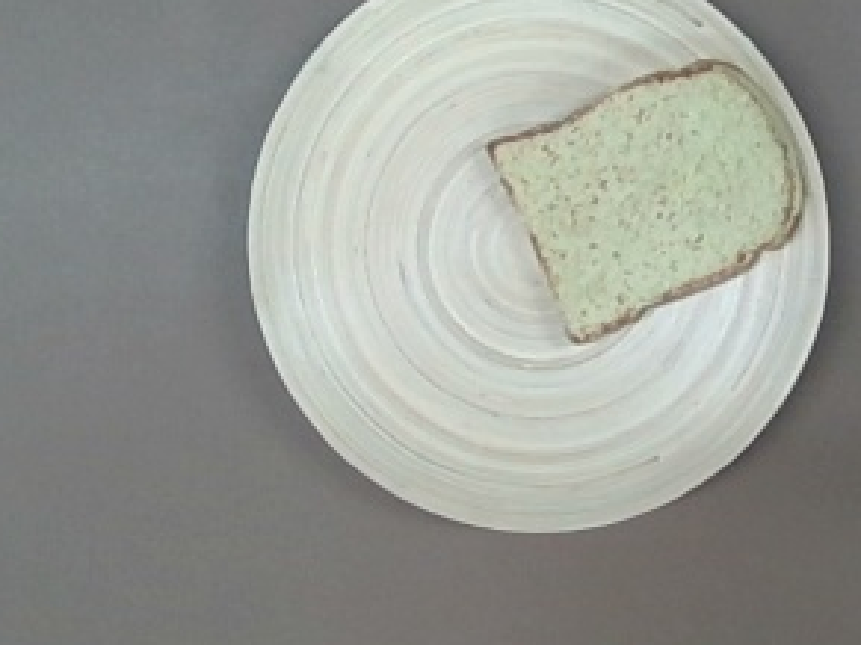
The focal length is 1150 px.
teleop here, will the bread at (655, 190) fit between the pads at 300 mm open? yes
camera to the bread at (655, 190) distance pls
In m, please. 0.586 m
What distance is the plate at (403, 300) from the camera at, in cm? 62.5 cm
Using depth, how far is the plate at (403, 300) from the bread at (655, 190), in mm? 150 mm
